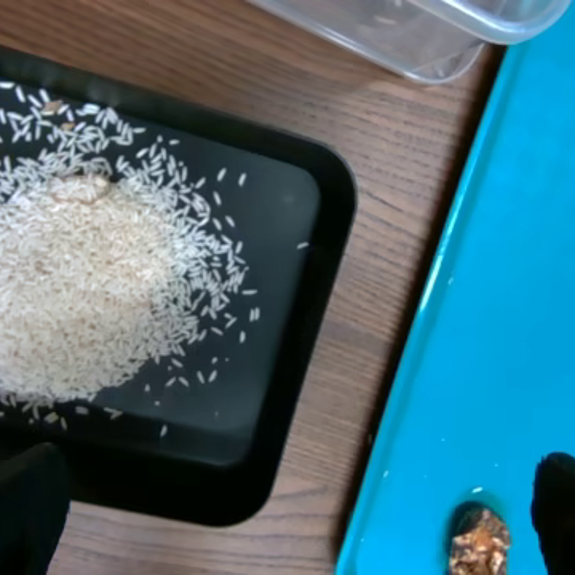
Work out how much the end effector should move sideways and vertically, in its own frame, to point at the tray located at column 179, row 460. Left: 7 cm, then down: 13 cm.
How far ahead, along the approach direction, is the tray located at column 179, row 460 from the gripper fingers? 14 cm.
